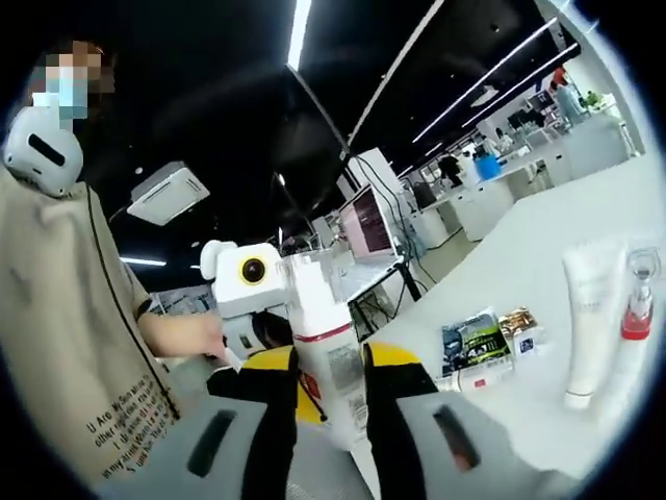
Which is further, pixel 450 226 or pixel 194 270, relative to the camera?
pixel 194 270

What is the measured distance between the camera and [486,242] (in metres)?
0.654

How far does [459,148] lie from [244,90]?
5.023 meters

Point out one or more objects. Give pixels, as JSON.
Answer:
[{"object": "white tube", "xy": [588, 318]}, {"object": "red collar", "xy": [635, 313]}]

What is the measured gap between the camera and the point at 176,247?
376.2 centimetres

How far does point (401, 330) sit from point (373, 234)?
1.056 ft

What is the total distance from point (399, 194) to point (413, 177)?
6.192 ft

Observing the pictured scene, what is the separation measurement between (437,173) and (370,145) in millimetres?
1810

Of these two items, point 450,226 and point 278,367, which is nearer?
point 278,367

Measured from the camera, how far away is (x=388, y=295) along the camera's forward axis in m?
2.060

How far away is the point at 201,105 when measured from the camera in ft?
4.892

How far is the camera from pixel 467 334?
32.2 cm

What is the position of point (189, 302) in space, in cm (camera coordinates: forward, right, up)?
(452.0, -353.6, -134.4)

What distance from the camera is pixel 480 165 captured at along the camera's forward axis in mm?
2139

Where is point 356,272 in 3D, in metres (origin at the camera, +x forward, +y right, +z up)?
(0.769, 0.087, -0.084)

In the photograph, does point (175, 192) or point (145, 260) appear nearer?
point (175, 192)

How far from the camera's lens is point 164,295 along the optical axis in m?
4.290

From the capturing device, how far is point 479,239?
2.430 metres
